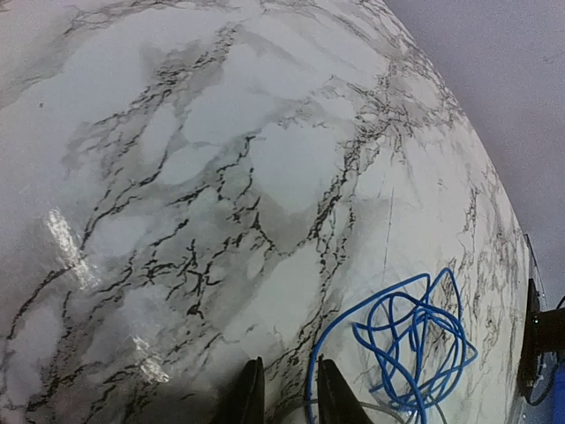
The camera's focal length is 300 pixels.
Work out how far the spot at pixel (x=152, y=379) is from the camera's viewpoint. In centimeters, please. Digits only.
7.7
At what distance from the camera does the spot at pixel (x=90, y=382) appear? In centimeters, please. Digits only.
6.6
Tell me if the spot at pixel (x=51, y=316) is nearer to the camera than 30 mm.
No.
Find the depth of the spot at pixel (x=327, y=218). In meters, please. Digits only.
0.140
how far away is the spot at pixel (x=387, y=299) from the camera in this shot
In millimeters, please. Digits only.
147
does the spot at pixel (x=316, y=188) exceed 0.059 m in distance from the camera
Yes.
